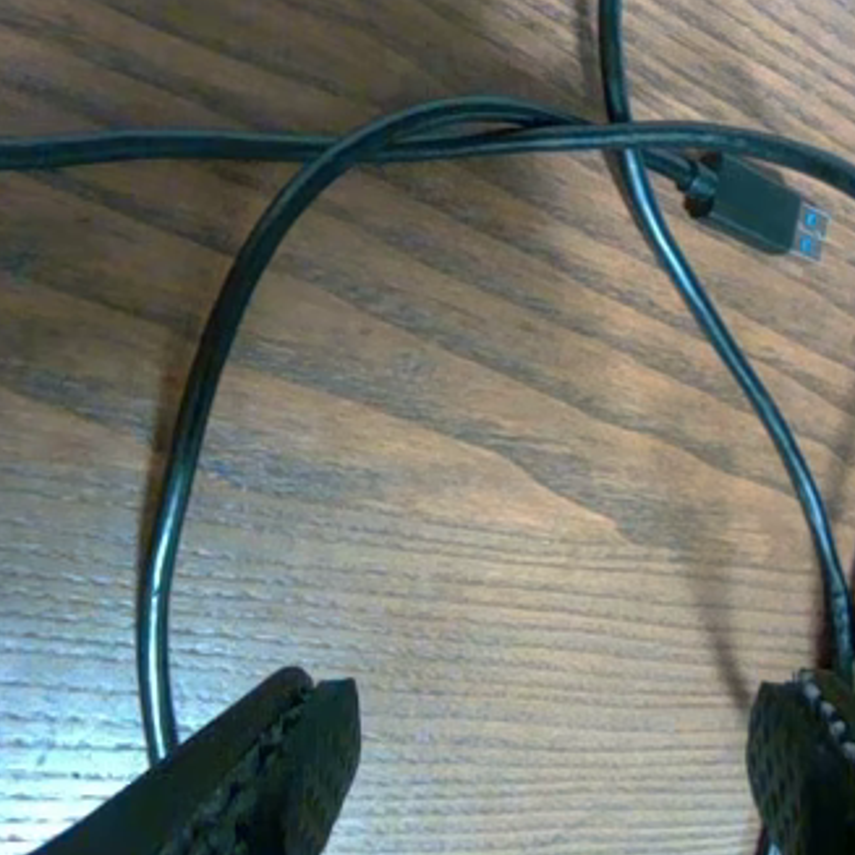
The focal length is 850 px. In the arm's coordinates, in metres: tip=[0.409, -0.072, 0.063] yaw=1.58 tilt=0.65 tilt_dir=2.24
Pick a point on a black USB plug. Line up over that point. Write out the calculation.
Black USB plug: at (743, 200)
Where the gripper would land: (350, 575)
Gap right in the image ≈ 0.084 m
Gap up in the image ≈ 0.075 m
Image right, in the arm's axes = (cos(yaw), sin(yaw)) = (cos(1.58), sin(1.58)) = (-0.009, 1.000)
Image up, in the arm's axes = (-sin(yaw), cos(yaw)) = (-1.000, -0.009)
Move = gap right × image right + gap up × image up = 0.084 × (-0.009, 1.000) + 0.075 × (-1.000, -0.009) = (-0.076, 0.083) m
Target = tip + move = (0.409, -0.072) + (-0.076, 0.083) = (0.333, 0.011) m
Length of the move = √((-0.076)² + 0.083²) = 0.113 m
Lined up before the move (within 0.02 m)? 0.113 ≥ 0.02, so no
